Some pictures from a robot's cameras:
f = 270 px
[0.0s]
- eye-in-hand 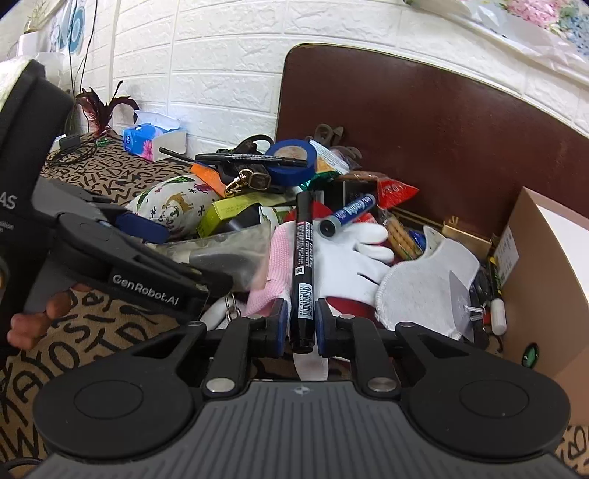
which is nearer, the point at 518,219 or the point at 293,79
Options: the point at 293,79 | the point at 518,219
the point at 518,219
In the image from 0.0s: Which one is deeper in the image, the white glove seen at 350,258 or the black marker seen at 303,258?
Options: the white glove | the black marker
the white glove
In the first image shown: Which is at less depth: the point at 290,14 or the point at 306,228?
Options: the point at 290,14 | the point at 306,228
the point at 306,228
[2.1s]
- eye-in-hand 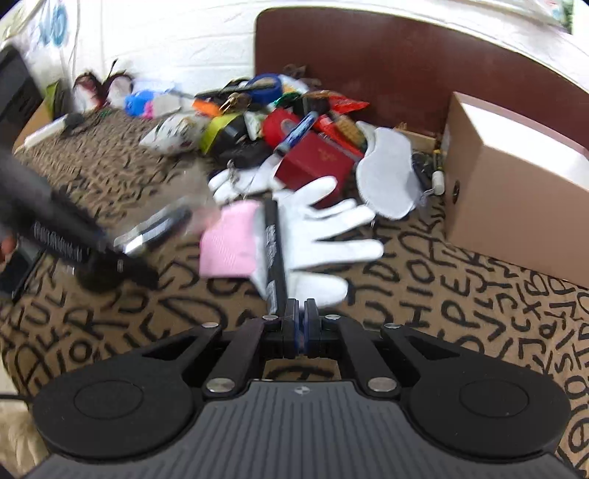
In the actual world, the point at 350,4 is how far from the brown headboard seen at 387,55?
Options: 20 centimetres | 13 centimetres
13 centimetres
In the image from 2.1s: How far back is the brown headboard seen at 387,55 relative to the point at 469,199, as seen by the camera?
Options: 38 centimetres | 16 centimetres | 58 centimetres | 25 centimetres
16 centimetres
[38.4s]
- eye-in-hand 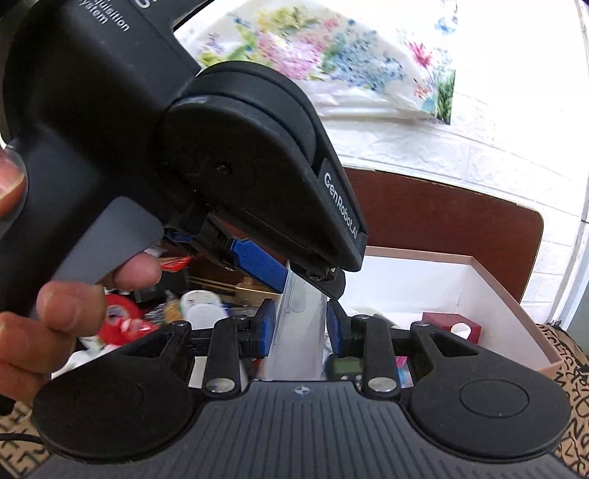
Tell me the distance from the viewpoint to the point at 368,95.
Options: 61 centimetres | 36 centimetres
36 centimetres
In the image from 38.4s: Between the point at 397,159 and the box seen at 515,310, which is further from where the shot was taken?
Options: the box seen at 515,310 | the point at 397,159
the point at 397,159
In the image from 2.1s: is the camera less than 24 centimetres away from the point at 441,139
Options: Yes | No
No
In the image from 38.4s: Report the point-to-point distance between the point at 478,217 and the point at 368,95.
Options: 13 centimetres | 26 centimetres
26 centimetres
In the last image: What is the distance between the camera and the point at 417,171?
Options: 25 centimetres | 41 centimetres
41 centimetres
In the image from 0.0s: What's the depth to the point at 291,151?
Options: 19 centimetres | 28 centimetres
28 centimetres
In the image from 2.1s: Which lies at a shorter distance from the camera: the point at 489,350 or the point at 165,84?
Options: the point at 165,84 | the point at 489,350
the point at 489,350
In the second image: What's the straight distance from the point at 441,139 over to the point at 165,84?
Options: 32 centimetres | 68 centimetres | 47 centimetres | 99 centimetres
68 centimetres
